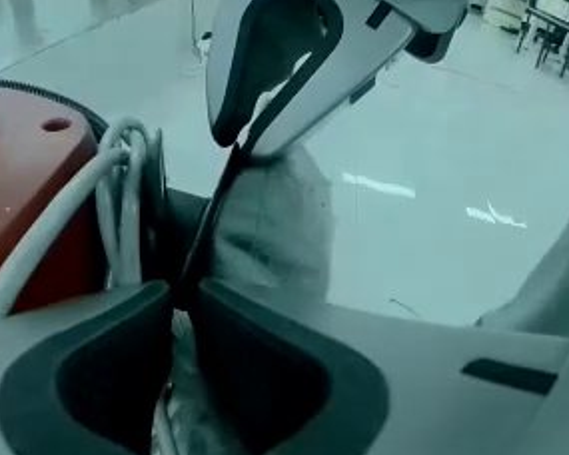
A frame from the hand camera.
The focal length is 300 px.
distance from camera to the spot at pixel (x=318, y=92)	0.140 metres
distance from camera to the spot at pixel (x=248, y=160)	0.154 metres
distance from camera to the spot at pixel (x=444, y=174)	0.952 metres
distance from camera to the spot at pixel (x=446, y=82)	1.484 metres
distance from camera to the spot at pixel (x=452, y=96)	1.369 metres
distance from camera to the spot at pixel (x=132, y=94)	0.840 metres
